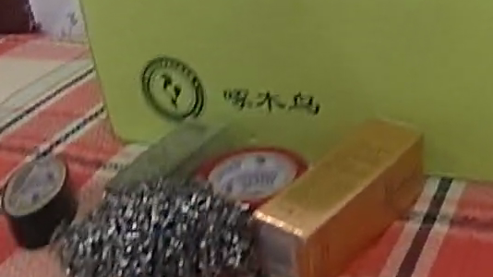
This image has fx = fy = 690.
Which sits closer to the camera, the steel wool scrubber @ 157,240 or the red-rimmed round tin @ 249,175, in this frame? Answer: the steel wool scrubber
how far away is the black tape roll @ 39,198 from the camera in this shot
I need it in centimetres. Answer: 27.2 centimetres
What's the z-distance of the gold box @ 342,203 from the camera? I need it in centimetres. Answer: 23.7 centimetres
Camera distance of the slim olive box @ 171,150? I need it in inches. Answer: 11.4 inches
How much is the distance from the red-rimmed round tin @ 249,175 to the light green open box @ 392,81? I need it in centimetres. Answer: 7.0 centimetres
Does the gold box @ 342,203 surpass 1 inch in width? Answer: yes
